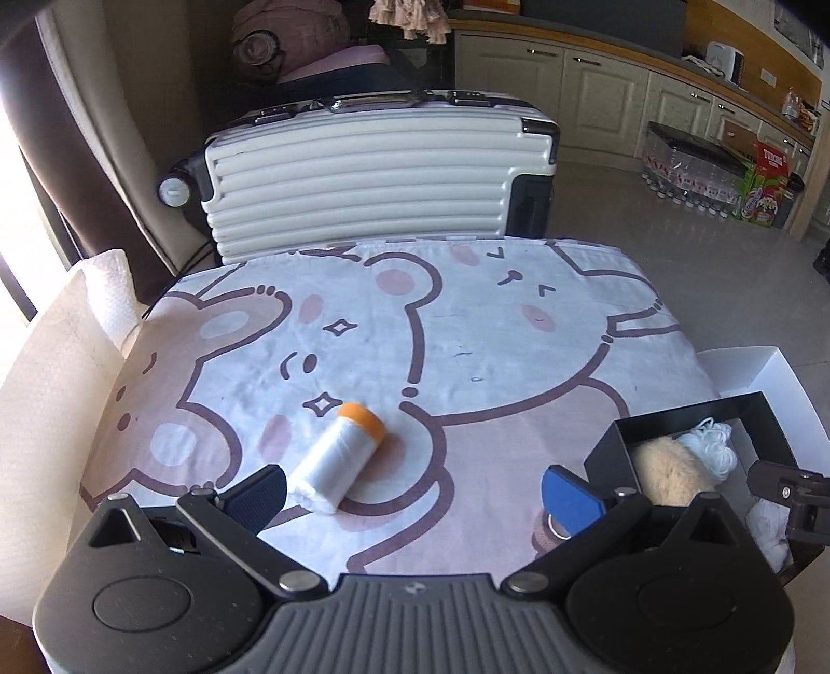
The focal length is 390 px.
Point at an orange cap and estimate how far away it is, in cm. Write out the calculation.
Location: (361, 420)
Opposite edges: (342, 404), (385, 435)
Span in pixels = sqrt((385 - 342)^2 + (435 - 404)^2) = 53 px
Physical span: about 4.2 cm
Distance = focal length * physical span / span in pixels = 390 * 4.2 / 53 = 30.9 cm
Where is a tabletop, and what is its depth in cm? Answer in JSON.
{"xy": [519, 332], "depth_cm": 40.7}
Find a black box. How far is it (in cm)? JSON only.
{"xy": [607, 449], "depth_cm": 26.4}
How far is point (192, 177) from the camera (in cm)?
39.7
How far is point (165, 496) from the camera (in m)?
0.298
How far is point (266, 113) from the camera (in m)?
0.429
